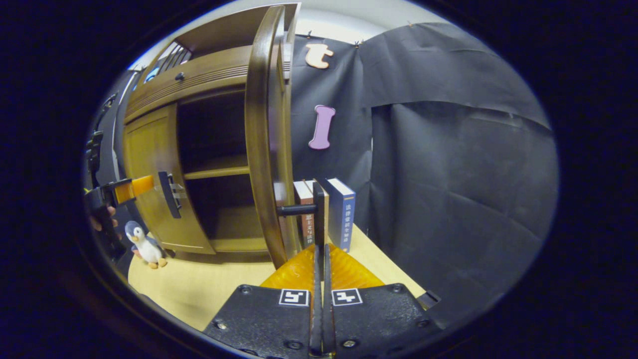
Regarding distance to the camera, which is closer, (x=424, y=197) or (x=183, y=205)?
(x=183, y=205)

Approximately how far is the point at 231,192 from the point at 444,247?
1038mm

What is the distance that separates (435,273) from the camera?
0.503 m

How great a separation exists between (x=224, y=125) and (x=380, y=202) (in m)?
1.025

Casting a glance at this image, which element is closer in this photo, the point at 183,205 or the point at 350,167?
the point at 183,205

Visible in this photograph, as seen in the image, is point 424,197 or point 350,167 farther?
point 350,167

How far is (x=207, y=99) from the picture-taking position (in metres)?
0.274

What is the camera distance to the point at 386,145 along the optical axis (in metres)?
0.869

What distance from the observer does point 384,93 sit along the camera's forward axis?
703mm

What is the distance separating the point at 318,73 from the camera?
2.763 feet

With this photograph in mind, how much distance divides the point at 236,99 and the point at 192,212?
15.30 inches

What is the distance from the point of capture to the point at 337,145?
1.074 metres

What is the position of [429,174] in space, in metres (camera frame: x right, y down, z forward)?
(0.461, -0.043, 0.556)

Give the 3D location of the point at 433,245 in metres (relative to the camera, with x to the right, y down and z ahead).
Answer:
(0.521, 0.323, 0.545)

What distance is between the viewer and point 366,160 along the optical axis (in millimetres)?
1122

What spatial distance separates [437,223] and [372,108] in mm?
876

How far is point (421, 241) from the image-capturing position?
61.1 cm
